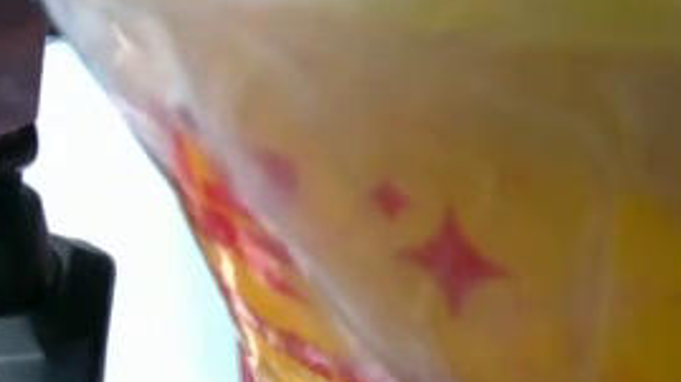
What is the depth value of the point at column 3, row 213 in inches?
=> About 22.0 in
How far is the point at column 26, row 292 to the point at column 3, row 213 in inches?
=> About 2.2 in
The point at column 36, row 322 to the point at column 36, row 342, how far in inches?
=> About 0.7 in
How far does the camera sit from the point at column 36, row 342 in inches?
=> About 22.2 in
So how far away from us is the point at column 36, row 322 in this picture in inches?
=> About 22.6 in
What's the camera's distance to the point at column 26, row 292 in inches?
=> About 22.6 in
